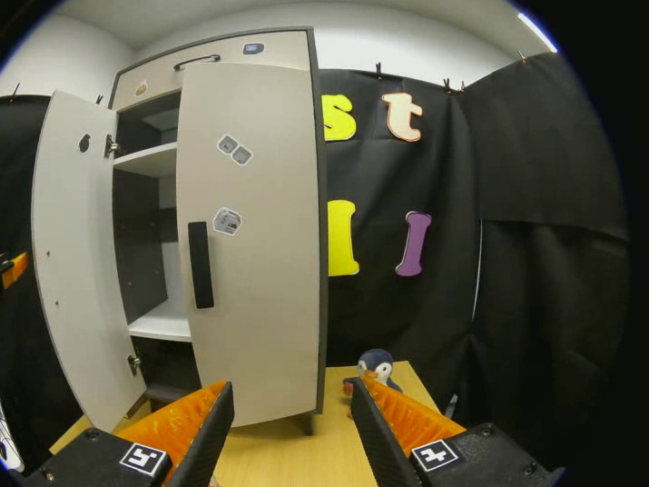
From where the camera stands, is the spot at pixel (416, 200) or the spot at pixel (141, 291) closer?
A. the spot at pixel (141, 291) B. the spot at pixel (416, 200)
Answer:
A. the spot at pixel (141, 291)
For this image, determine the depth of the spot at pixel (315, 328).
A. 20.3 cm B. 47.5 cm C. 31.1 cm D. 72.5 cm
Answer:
B. 47.5 cm
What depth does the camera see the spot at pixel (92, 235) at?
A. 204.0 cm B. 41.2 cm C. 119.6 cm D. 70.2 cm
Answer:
B. 41.2 cm
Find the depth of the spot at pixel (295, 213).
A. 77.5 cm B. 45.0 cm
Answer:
B. 45.0 cm
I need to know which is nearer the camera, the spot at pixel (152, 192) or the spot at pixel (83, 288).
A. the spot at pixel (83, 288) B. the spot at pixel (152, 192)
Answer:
A. the spot at pixel (83, 288)
